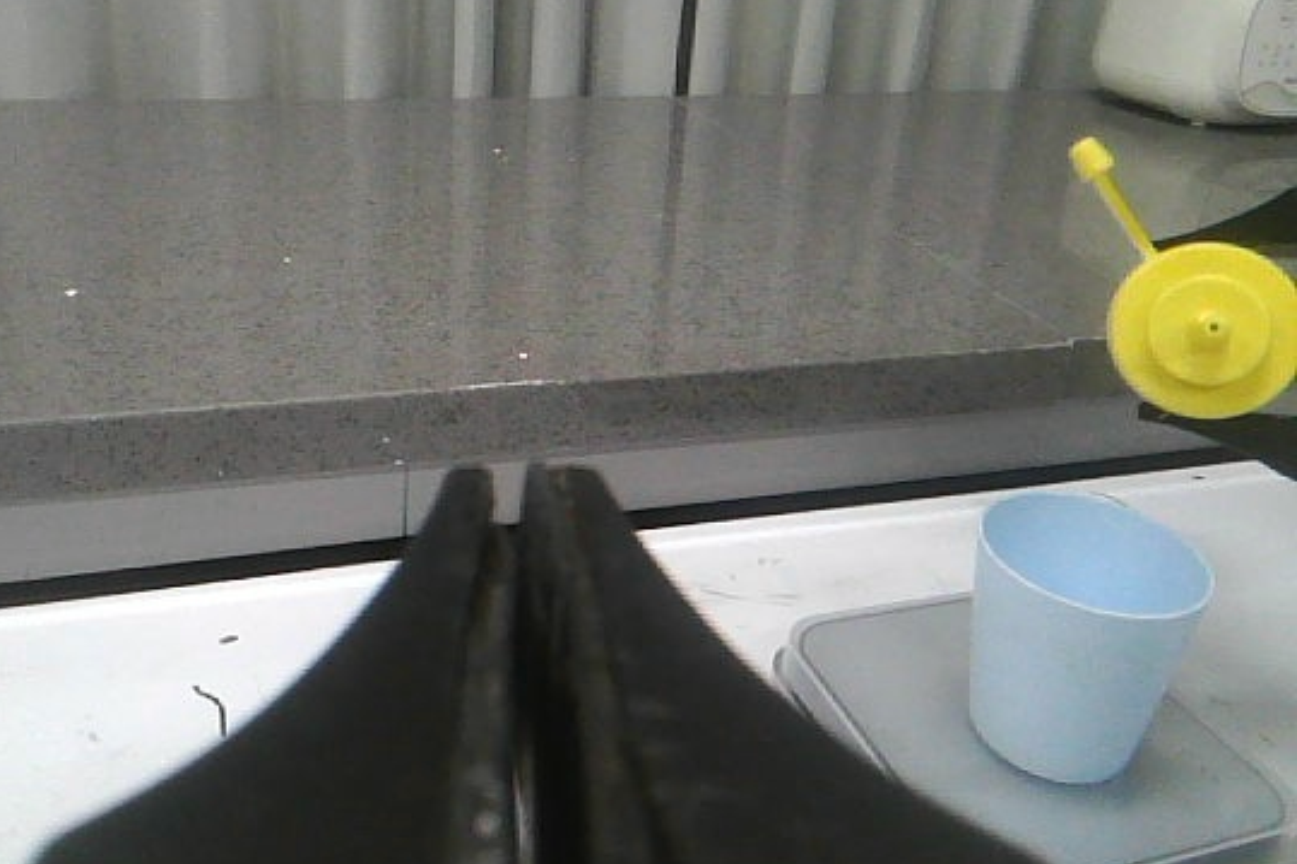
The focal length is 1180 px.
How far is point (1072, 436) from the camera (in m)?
0.700
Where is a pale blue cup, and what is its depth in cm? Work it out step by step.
Location: (1074, 576)
Endpoints: (1002, 757), (1120, 507)
Span in the image = sqrt((1120 - 1002)^2 + (757 - 507)^2) = 276 px
True span: about 10.2 cm
Depth = focal length * true span / span in the image = 1180 * 10.2 / 276 = 43.6 cm
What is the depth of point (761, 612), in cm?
57.4
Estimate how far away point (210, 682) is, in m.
0.514
